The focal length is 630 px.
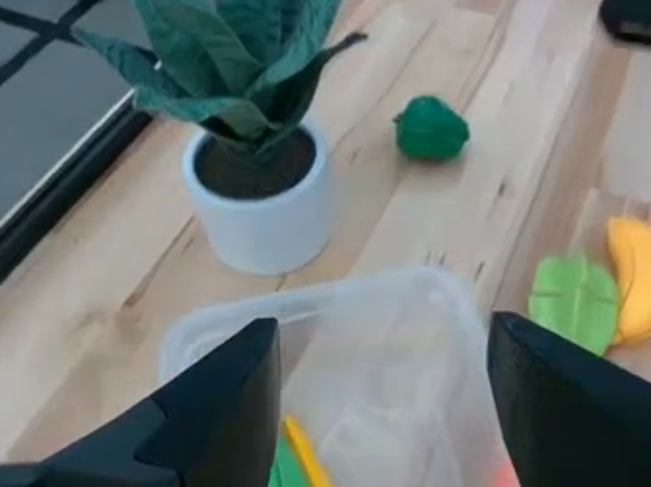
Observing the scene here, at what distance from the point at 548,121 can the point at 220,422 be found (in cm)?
50.2

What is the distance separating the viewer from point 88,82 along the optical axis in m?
1.980

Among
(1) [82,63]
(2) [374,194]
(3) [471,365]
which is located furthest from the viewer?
(1) [82,63]

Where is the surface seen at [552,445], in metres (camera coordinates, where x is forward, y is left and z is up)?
(0.082, -0.030, -0.026)

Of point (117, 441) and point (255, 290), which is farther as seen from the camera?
point (255, 290)

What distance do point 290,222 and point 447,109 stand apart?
0.161 meters

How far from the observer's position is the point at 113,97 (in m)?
1.916

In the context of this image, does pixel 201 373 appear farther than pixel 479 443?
No

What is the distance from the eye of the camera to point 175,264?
45.5cm

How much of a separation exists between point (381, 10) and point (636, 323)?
400 millimetres

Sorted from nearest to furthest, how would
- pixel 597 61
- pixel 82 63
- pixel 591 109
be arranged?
pixel 591 109 < pixel 597 61 < pixel 82 63

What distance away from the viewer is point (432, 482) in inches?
13.83

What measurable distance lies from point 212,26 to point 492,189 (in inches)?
10.23

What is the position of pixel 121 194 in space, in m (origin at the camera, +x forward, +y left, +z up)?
(0.501, 0.163, 0.039)

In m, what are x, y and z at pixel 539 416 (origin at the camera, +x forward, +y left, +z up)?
(0.086, -0.029, -0.024)

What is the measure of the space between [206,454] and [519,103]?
51.8 centimetres

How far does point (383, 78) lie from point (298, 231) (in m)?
0.214

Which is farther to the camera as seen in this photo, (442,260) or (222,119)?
(442,260)

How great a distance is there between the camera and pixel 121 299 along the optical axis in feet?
1.442

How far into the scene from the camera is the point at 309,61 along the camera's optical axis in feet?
0.993

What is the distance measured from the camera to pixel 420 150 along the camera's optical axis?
48.3 cm

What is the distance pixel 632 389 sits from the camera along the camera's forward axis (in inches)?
2.96

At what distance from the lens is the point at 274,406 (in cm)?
9.8
